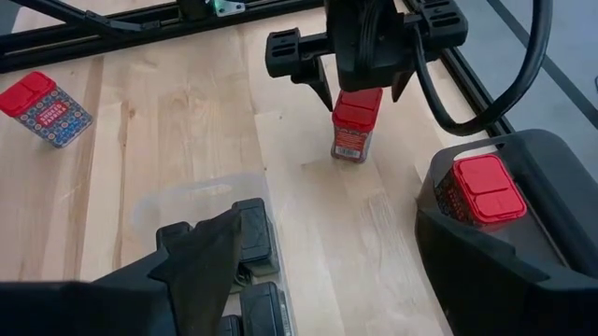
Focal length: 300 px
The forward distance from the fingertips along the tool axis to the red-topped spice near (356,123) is 22.8 cm.
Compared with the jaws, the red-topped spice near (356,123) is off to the right.
